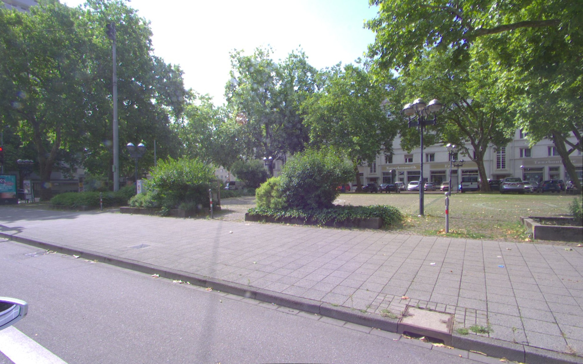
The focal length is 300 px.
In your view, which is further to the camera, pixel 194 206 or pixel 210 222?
pixel 194 206

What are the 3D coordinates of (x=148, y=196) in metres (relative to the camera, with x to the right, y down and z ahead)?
(-6.62, 0.40, 13.81)

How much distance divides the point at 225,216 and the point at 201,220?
120 centimetres

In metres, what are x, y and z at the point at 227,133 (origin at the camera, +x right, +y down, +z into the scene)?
(-10.02, -8.01, 46.33)

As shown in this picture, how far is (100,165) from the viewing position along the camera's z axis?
6829cm

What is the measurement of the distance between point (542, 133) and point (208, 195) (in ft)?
71.9

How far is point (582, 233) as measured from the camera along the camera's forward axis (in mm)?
6109

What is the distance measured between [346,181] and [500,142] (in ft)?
136

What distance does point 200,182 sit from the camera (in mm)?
12925

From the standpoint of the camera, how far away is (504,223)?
28.0 feet

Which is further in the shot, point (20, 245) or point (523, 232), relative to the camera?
point (20, 245)

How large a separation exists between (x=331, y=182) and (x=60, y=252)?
7.29 m

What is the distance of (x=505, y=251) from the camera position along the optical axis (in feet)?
18.8

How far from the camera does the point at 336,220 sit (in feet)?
28.9

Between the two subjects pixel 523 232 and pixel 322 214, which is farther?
pixel 322 214

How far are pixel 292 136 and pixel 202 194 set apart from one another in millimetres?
35596

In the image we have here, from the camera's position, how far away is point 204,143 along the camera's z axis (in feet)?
168

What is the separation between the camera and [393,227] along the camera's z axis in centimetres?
839

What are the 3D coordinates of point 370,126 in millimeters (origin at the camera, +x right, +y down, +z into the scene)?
(9595, -7238, 36349)

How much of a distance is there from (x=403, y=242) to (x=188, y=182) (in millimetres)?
9233

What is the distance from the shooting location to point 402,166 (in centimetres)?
5827

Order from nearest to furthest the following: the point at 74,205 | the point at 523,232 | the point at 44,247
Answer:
the point at 523,232 < the point at 44,247 < the point at 74,205

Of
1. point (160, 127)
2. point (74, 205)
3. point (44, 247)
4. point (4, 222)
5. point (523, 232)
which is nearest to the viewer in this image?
point (523, 232)
